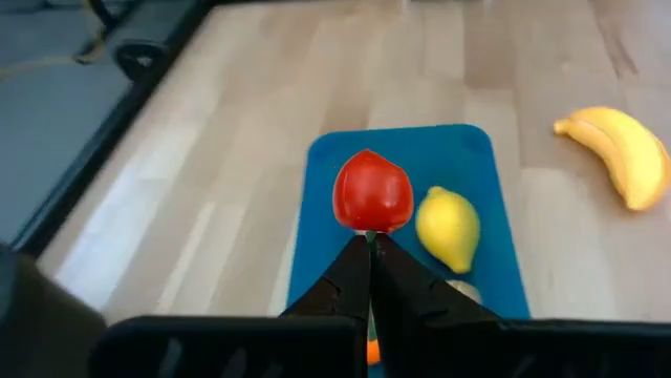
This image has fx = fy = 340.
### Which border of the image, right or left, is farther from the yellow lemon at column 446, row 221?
Left

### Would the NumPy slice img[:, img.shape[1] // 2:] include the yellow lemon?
Yes

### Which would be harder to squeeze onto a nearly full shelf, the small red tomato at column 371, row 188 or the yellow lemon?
The yellow lemon

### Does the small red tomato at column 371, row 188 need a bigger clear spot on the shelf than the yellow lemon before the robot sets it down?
No

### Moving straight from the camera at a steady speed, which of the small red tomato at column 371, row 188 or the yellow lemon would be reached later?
The yellow lemon

